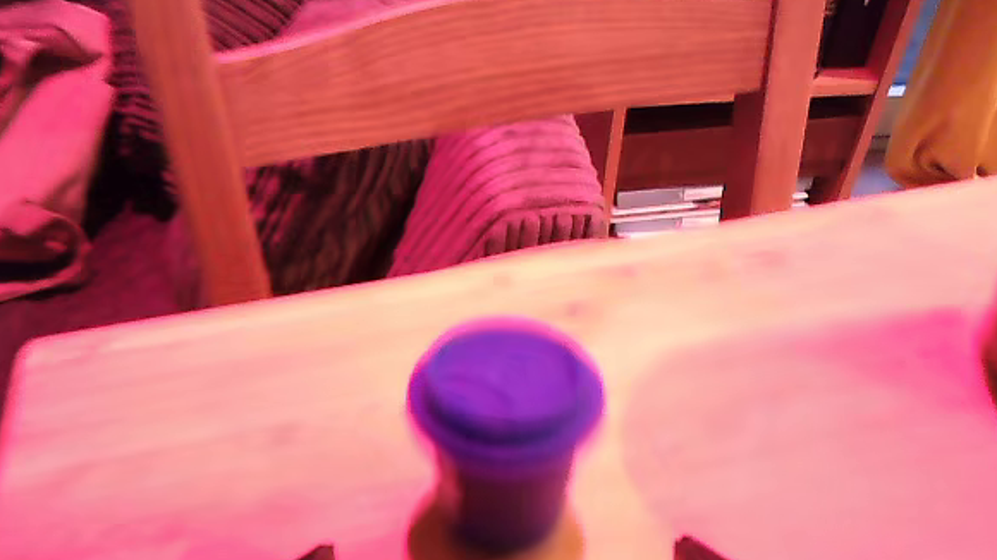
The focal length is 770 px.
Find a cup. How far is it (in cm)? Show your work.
Position in the image: (506, 395)
Opposite edges: (437, 456), (602, 402)
Size in pixels = sqrt((602 - 437)^2 + (456 - 402)^2) = 174 px
Actual size: about 3.0 cm
Depth = focal length * actual size / size in pixels = 770 * 3.0 / 174 = 13.3 cm
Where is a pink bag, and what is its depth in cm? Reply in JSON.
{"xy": [16, 95], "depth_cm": 78.6}
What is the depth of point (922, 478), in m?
0.17
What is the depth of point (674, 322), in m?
0.22
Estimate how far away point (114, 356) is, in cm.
21.0
